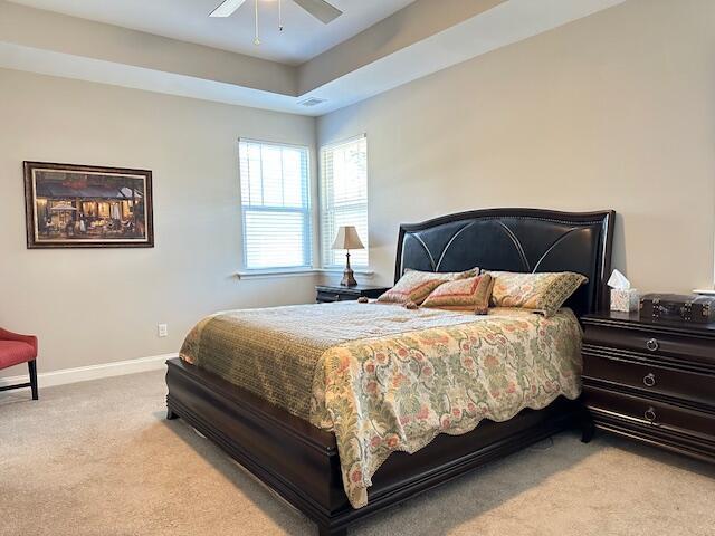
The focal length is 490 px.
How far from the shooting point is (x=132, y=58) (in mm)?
4090

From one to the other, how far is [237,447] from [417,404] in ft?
3.29

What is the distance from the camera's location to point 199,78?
14.6 feet

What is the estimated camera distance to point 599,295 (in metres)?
3.25

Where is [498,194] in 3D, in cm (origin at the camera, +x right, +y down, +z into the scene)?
(113, -59, 396)

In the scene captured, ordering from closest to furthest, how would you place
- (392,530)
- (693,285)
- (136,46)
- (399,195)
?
(392,530) → (693,285) → (136,46) → (399,195)

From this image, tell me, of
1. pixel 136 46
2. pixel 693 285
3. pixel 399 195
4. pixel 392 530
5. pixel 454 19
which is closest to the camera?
pixel 392 530

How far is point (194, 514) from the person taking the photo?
221 cm

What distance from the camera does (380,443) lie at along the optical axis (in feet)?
6.70

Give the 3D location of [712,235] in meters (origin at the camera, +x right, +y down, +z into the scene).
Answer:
(2.03, -0.19, 2.83)

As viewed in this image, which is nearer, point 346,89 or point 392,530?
point 392,530

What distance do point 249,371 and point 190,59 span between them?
3129 millimetres

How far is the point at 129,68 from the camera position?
4.16 m

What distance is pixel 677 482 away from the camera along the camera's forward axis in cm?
241

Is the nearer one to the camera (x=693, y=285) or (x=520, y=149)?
(x=693, y=285)

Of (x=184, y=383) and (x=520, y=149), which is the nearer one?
(x=184, y=383)

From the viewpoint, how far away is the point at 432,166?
4.51 m

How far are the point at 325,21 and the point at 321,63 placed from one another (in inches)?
73.3

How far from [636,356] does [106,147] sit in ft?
14.9

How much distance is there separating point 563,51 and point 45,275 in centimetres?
453

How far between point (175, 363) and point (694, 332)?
3.03 metres

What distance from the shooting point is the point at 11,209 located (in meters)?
4.14

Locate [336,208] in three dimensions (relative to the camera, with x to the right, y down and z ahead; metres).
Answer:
(-0.24, -0.70, 5.75)
